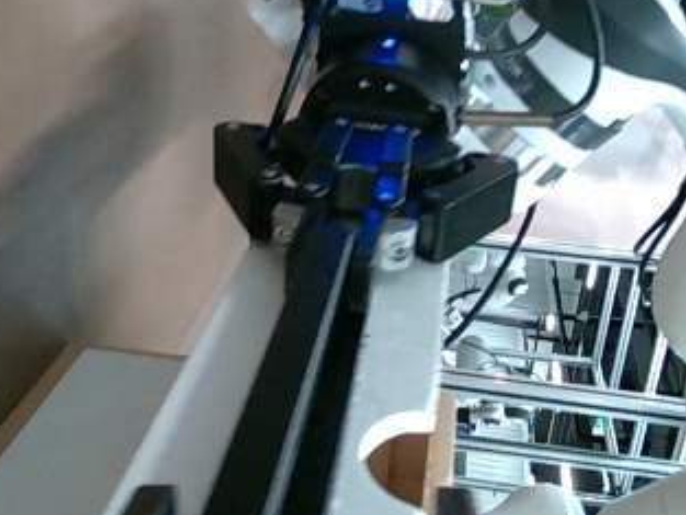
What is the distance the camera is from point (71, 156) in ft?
1.477

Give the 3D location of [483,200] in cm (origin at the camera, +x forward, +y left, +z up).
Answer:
(31.7, -5.3, 2.2)

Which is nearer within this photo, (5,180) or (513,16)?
(5,180)

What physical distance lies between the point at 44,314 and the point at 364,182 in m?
0.236

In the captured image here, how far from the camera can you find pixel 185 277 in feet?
2.249

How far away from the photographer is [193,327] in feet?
2.384

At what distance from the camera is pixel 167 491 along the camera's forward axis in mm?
159

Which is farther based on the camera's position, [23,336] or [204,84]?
[204,84]

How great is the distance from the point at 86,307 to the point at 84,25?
0.535 ft

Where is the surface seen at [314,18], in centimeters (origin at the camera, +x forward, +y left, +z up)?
(34.6, 1.2, 9.9)

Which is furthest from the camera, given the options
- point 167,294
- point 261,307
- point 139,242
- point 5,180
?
point 167,294

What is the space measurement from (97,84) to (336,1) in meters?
0.182

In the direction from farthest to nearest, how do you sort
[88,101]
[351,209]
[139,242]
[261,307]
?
1. [139,242]
2. [88,101]
3. [351,209]
4. [261,307]

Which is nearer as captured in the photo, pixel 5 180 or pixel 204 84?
pixel 5 180

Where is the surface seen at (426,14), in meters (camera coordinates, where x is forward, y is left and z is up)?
(0.350, -0.035, 0.102)

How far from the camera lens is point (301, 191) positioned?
0.941ft

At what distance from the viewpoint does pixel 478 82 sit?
498 mm

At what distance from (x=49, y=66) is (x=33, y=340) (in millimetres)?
140

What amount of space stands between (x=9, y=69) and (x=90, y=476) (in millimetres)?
187

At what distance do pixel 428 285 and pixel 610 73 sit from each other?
0.264 meters

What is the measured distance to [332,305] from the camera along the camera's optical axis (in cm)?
23.8

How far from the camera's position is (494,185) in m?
0.320

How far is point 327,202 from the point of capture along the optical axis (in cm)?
28.5
